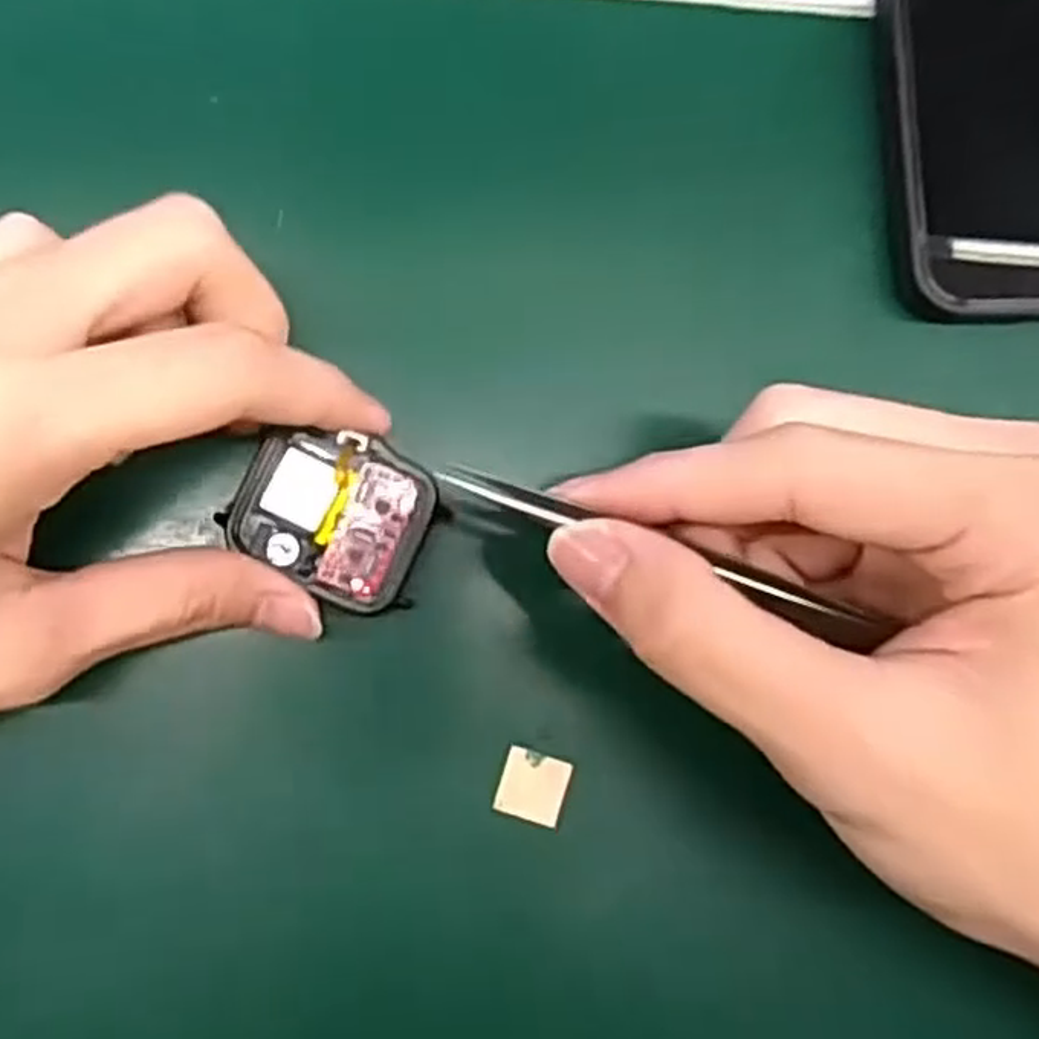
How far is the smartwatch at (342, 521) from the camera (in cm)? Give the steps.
Endpoints: (250, 462), (418, 556)
Physical span: about 4.5 cm
Span in pixels = sqrt((418 - 250)^2 + (556 - 462)^2) = 193 px
Focal length: about 1030 px
Depth = focal length * physical span / span in pixels = 1030 * 4.5 / 193 = 24.0 cm
